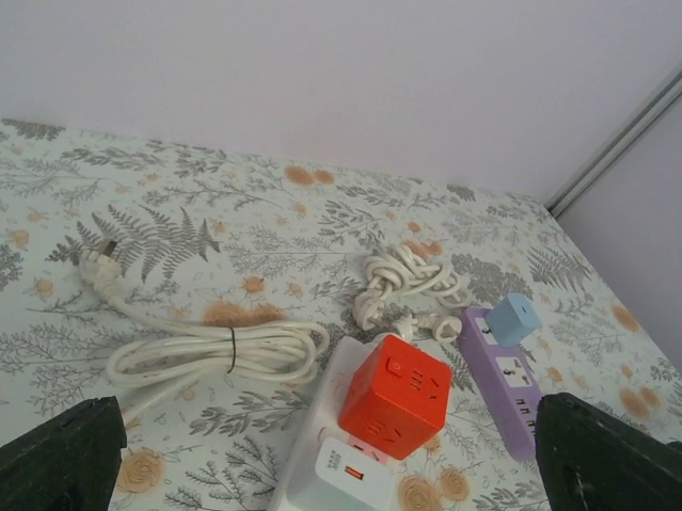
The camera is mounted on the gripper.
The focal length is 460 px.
Prompt: If the arm on the image's right takes whichever of the two is further right, which does it take, the white plug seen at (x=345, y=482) or the purple power strip? Format: JSON
Response: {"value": "the purple power strip"}

Prompt: To line the red cube socket up vertically with the purple power strip in the picture, must the red cube socket slide to the left? Format: JSON
Response: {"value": "no"}

Prompt: If a function returns true when its first argument is nearer the camera, does `check(the white plug, the purple power strip)` return true? Format: JSON
Response: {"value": "yes"}

Prompt: If the gripper traveled in a straight line from the camera to each object, which trip would be longer, the red cube socket or the purple power strip? Format: JSON
Response: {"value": "the purple power strip"}

Prompt: Ranking the objects by how close they appear to the image's bottom edge, closest first, does the purple power strip rank above the white plug? Format: JSON
Response: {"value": "no"}

